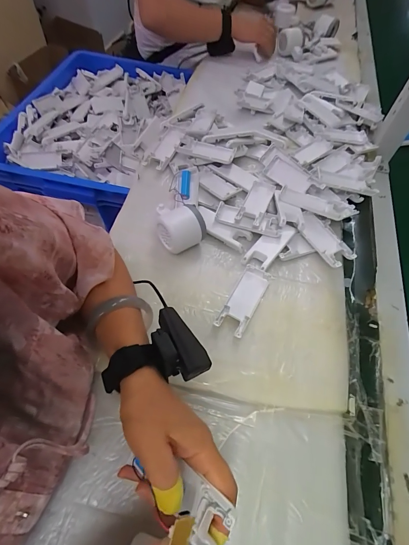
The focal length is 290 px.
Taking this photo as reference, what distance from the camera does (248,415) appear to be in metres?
0.332

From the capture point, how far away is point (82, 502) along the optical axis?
286 millimetres

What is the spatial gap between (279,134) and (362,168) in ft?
0.568

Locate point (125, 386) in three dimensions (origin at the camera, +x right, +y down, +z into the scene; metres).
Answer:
(-0.068, 0.098, 0.252)

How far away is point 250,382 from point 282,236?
8.58 inches

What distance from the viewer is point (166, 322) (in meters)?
0.289

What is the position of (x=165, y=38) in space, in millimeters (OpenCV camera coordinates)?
(-107, -645, 810)

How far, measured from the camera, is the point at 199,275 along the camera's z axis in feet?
1.372

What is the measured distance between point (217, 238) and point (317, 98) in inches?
17.83

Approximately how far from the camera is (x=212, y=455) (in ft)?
0.760

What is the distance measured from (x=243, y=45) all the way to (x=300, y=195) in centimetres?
52.7

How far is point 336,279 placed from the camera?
1.393 ft

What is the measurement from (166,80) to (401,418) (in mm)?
916

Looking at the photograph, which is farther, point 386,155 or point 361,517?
point 386,155

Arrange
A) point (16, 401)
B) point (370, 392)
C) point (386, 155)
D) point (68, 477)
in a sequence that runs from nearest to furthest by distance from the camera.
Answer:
1. point (16, 401)
2. point (68, 477)
3. point (370, 392)
4. point (386, 155)

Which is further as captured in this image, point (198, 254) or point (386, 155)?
point (386, 155)

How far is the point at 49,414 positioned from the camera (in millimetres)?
264

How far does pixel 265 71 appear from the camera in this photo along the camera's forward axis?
0.743 metres

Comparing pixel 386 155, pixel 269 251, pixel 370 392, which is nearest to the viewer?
pixel 370 392

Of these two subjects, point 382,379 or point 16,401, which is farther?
point 382,379

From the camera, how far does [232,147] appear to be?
527mm

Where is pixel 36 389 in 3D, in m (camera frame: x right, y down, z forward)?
(-0.141, 0.099, 0.248)

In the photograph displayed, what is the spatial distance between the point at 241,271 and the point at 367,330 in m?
0.188
